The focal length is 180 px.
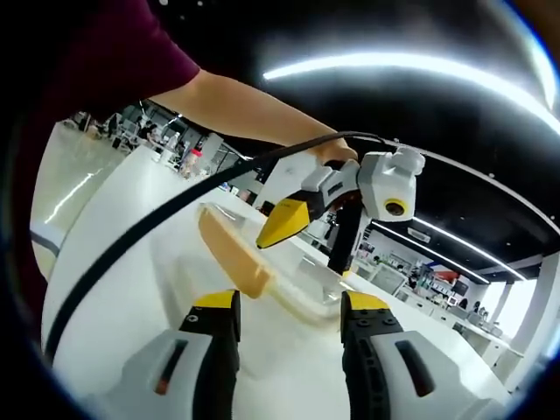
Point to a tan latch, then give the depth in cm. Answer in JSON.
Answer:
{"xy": [232, 245], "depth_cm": 13.0}

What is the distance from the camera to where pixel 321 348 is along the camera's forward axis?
0.170 m

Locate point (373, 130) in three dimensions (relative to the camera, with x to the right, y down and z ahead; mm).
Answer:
(1386, -1392, 2681)

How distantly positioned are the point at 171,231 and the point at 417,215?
5351mm

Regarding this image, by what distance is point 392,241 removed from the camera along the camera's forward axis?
205.69 inches

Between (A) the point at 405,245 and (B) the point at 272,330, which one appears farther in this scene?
(A) the point at 405,245

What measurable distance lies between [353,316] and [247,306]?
0.481 feet

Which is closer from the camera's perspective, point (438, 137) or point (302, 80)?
point (438, 137)

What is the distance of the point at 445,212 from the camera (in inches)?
125.58

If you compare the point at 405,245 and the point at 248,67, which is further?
the point at 405,245

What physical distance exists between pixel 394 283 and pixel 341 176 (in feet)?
7.034

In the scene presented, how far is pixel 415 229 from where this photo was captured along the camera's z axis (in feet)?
16.182

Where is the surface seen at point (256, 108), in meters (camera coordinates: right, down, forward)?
(-0.045, -0.136, 0.211)

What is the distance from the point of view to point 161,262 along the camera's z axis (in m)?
0.159

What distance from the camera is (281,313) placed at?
0.213 metres

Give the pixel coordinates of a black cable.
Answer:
(151, 220)

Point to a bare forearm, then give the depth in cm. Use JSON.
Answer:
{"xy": [236, 101], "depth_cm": 20.1}

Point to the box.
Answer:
[302,293]

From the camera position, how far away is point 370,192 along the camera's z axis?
0.180m

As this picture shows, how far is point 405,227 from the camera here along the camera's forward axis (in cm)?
508.7

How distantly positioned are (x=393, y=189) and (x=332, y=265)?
0.392ft
